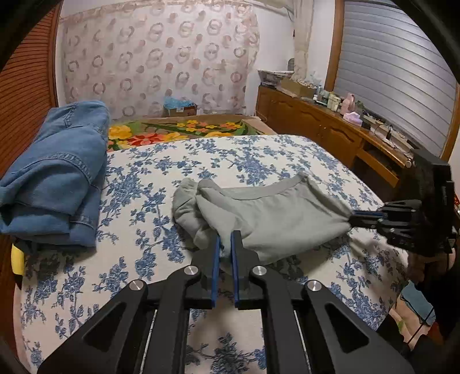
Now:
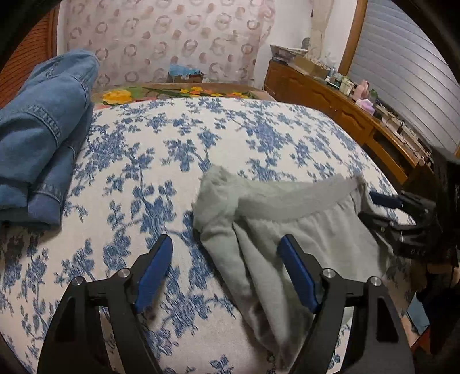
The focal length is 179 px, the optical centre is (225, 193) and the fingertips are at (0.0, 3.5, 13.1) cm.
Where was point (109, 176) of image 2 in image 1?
[132, 210]
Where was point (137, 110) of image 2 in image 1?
[145, 153]
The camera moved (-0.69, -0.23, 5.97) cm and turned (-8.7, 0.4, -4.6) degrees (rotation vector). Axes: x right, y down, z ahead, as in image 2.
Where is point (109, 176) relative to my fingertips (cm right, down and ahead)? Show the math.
In image 1: (132, 210)
Lens distortion: too large to triangulate
Estimated depth ≈ 15.5 cm
Right of the camera ≈ -11.9 cm
Down from the camera ≈ -1.8 cm
From the fingertips = (right, down, depth) − fingertips = (-11.9, -1.8, 15.5) − (0.0, 3.5, 13.1) = (-11.9, -5.3, 2.4) cm
Between the fingers? no
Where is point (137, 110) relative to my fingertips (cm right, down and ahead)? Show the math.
In image 1: (145, 153)
Lens distortion: too large to triangulate
Estimated depth ≈ 25.0 cm
Right of the camera ≈ -14.8 cm
Down from the camera ≈ -14.1 cm
From the fingertips = (right, down, depth) − fingertips = (-14.8, -14.1, 25.0) − (0.0, 3.5, 13.1) = (-14.8, -17.6, 11.9) cm
Between the fingers? no
